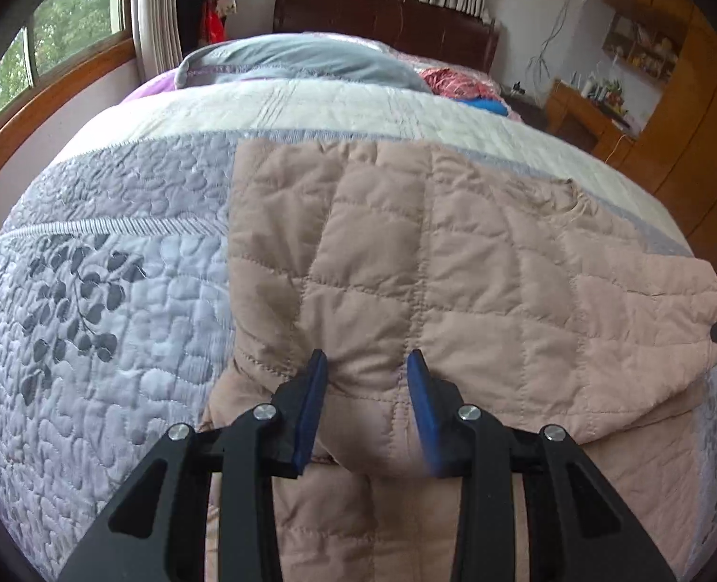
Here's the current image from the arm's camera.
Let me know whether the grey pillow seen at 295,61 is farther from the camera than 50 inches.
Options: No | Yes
No

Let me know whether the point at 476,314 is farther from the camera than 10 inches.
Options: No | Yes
No

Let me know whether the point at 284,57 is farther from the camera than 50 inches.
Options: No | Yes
No

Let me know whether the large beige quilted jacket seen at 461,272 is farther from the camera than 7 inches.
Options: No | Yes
No

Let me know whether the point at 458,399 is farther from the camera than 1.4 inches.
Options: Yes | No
Yes

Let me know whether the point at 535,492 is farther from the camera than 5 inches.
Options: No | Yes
No

